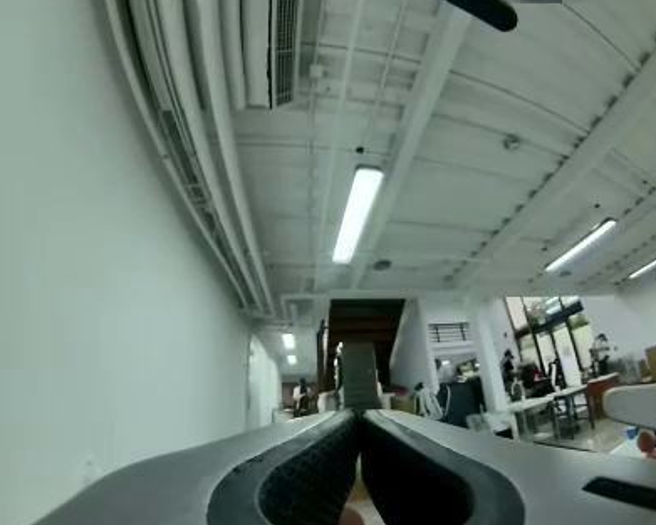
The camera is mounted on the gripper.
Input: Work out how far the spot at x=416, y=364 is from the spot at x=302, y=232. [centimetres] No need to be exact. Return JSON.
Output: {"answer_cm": 245}
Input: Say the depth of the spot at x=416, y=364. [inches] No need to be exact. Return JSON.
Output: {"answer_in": 130}
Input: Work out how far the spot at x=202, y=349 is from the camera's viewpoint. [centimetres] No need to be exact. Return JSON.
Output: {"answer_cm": 209}
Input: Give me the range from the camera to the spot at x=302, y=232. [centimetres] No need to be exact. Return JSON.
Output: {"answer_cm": 257}
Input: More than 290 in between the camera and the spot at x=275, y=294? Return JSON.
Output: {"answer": false}
